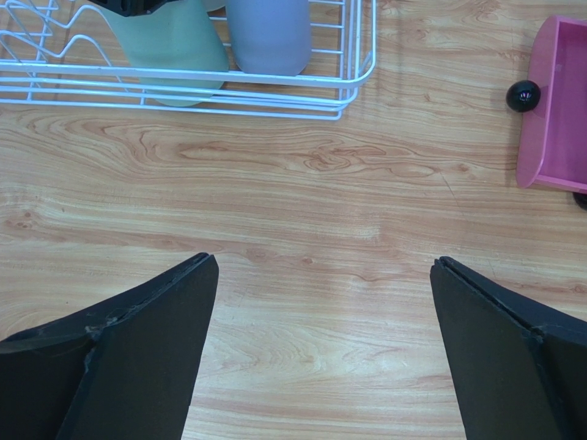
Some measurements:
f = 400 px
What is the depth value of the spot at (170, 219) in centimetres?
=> about 39.4 centimetres
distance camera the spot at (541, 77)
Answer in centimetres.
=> about 36.1 centimetres
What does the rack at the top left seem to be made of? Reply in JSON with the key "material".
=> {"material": "white-coated metal wire"}
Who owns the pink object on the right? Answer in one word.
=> Unknown
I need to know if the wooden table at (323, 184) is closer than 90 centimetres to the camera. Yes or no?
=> yes
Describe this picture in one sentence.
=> Two dark gripper fingers reach over a wood-grain surface, with a white wire rack holding green and blue cups at the top left and a pink object with black ball-shaped parts at the right.
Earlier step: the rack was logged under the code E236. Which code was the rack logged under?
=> E236
